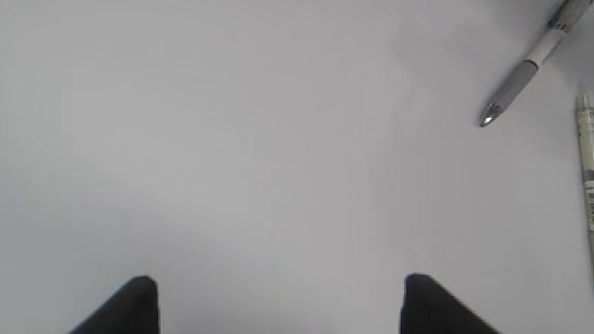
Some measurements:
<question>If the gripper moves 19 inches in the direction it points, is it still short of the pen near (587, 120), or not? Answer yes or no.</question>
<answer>no</answer>
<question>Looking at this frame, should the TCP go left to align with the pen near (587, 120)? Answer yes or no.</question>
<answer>no</answer>
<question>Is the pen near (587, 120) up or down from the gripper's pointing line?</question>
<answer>down</answer>
